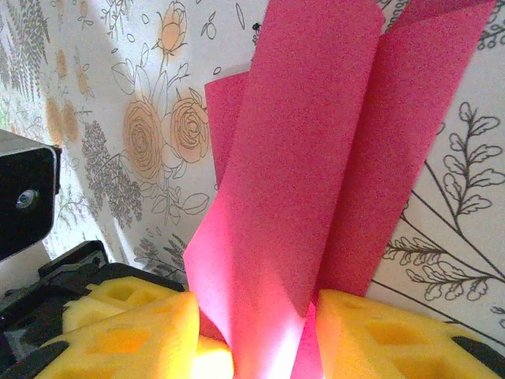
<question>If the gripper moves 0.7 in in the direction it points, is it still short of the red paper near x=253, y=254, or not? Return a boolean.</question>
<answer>False</answer>
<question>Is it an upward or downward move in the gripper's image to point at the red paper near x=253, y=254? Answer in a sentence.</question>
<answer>That's a move up.</answer>
